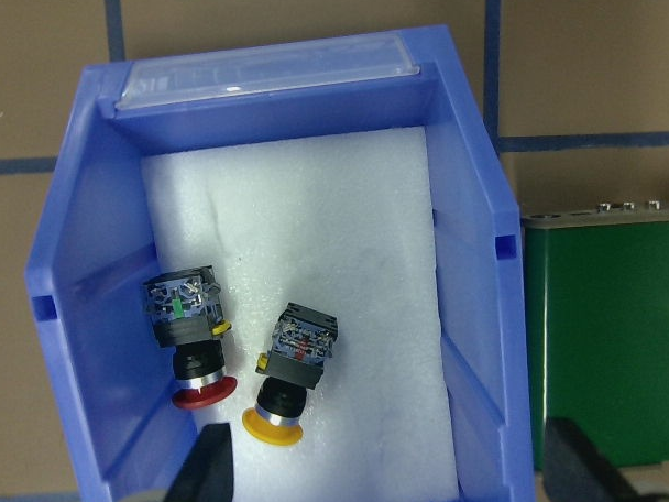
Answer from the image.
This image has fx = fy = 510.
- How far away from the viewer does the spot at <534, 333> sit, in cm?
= 29.5
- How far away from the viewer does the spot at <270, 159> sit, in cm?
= 30.7
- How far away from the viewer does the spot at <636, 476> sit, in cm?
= 37.9
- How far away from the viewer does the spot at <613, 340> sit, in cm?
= 28.9
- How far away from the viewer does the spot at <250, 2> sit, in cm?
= 31.9
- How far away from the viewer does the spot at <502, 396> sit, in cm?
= 22.1
